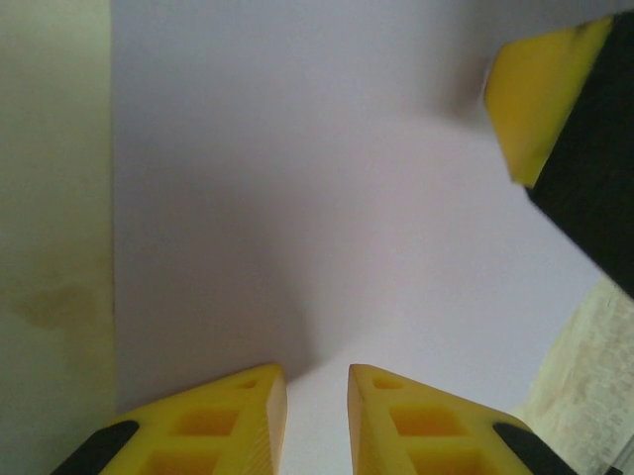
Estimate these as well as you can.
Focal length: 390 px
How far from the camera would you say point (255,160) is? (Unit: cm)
7.8 cm

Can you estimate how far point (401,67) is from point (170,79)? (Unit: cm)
5.9 cm

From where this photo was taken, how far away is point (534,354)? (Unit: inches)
7.8 in

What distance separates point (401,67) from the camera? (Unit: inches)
3.8 in

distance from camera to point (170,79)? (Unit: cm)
6.4 cm

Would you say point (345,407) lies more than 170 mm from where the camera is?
no

